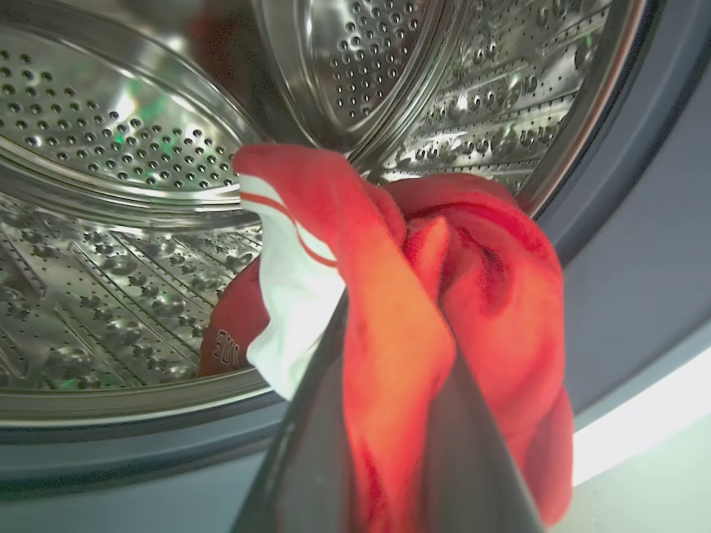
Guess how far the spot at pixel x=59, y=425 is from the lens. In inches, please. 6.7 in
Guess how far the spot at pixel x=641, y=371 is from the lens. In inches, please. 5.1 in
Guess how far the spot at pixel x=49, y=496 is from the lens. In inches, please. 5.8 in
